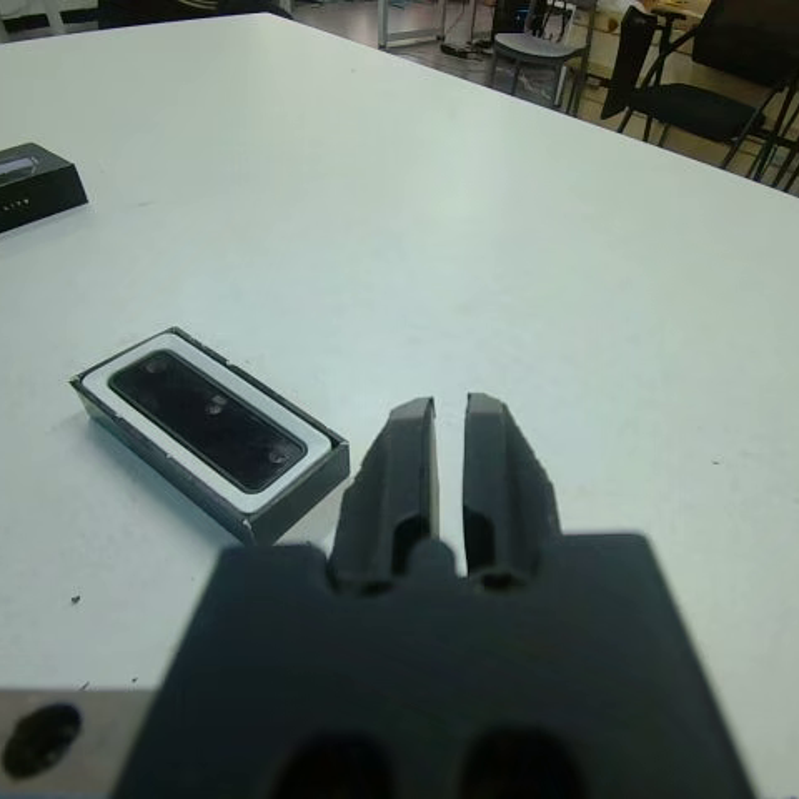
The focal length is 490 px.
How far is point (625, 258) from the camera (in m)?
0.37
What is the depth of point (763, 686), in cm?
17.0
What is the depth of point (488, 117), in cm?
56.0
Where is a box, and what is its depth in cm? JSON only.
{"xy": [167, 475], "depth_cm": 19.2}
